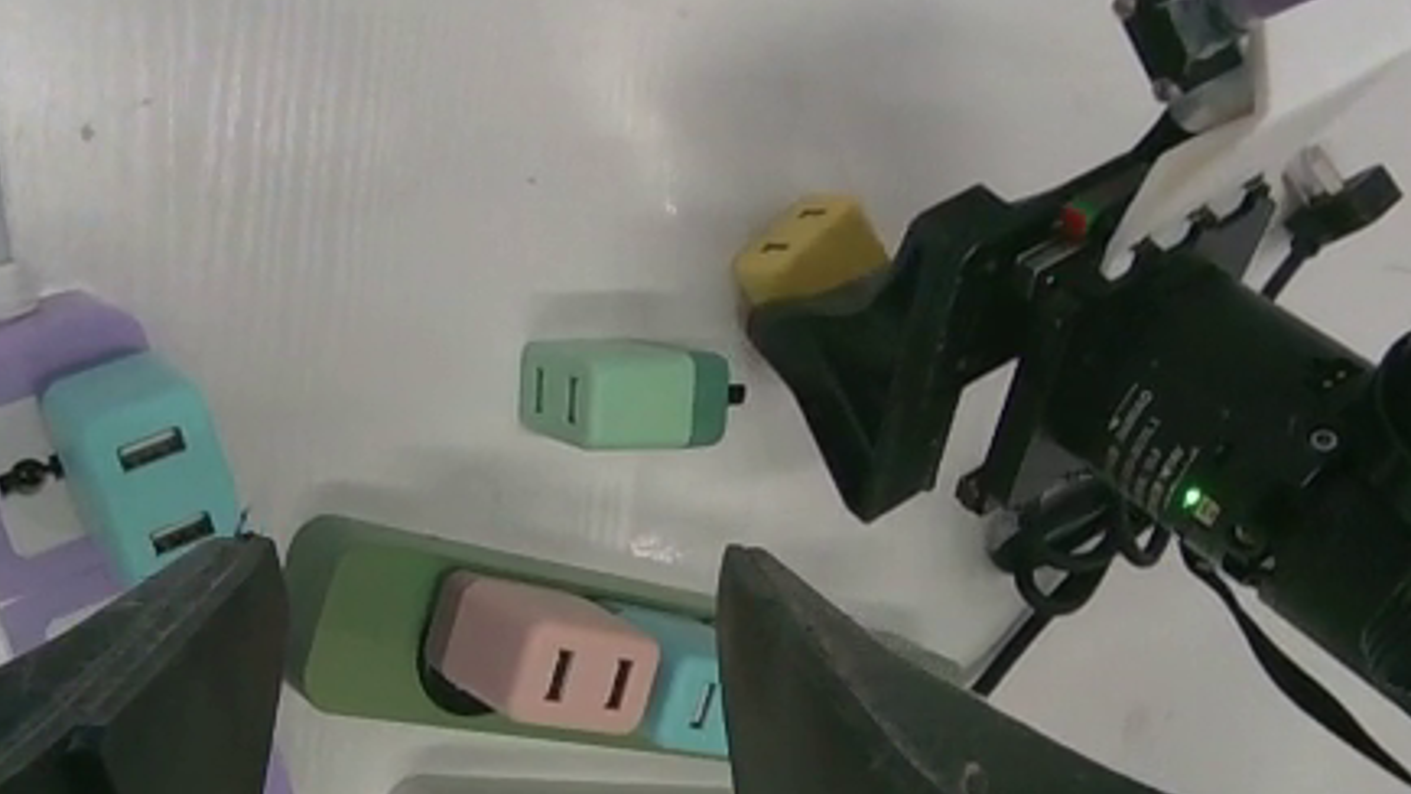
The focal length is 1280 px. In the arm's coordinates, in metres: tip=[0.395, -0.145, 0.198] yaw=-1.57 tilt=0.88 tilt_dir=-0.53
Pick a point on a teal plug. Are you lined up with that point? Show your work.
Teal plug: pixel (141, 460)
Going straight down, the gripper lands at: (210, 421)
Error right in the image ~ -0.014 m
Error up in the image ~ -0.006 m
Image right, in the arm's axes = (cos(yaw), sin(yaw)) = (cos(-1.57), sin(-1.57)) = (0.001, -1.000)
Image up, in the arm's axes = (-sin(yaw), cos(yaw)) = (1.000, 0.001)
Move = error right * image right + error up * image up = -0.014 * (0.001, -1.000) + (-0.006) * (1.000, 0.001) = (-0.006, 0.014) m
Target = tip + move = (0.395, -0.145) + (-0.006, 0.014) = (0.389, -0.131) m
Distance to move = sqrt((-0.006)**2 + 0.014**2) = 0.015 m
Lined up (within 0.02 m)? 0.015 < 0.02, so yes
